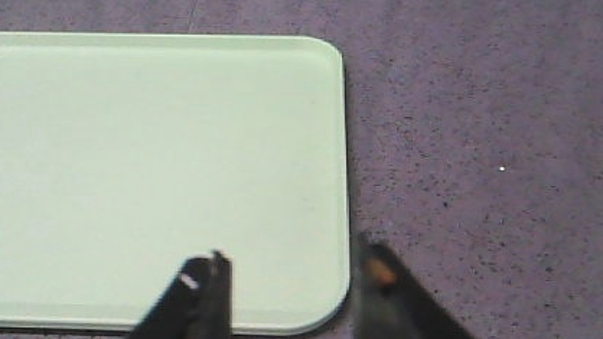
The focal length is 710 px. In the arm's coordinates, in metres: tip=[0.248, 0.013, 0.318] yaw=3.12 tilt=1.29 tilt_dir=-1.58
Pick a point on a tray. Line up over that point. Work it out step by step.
Tray: at (15, 178)
Going straight down, the gripper lands: below the picture
Error right in the picture ≈ -0.178 m
Error up in the picture ≈ 0.257 m
Picture right, in the arm's axes = (cos(yaw), sin(yaw)) = (cos(3.12), sin(3.12)) = (-1.000, 0.022)
Picture up, in the arm's axes = (-sin(yaw), cos(yaw)) = (-0.022, -1.000)
Move = error right × picture right + error up × picture up = -0.178 × (-1.000, 0.022) + 0.257 × (-0.022, -1.000) = (0.172, -0.261) m
New position = tip + move = (0.248, 0.013) + (0.172, -0.261) = (0.420, -0.248) m
Distance to move = √(0.172² + (-0.261)²) = 0.313 m
Lined up before moving (within 0.02 m)? 0.313 ≥ 0.02, so no
